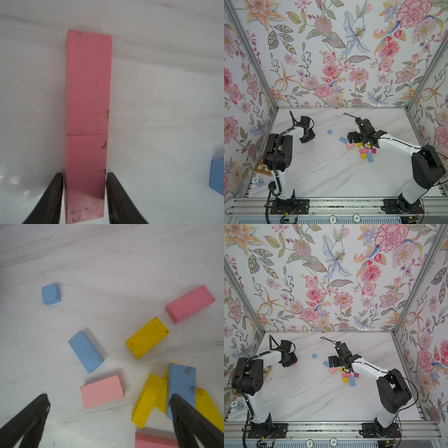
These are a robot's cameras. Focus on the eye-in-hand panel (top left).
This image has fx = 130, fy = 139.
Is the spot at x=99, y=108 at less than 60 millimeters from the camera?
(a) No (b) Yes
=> (a)
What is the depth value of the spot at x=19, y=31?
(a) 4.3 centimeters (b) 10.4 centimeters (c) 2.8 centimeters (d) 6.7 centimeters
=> (d)
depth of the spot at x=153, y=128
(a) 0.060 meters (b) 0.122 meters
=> (b)
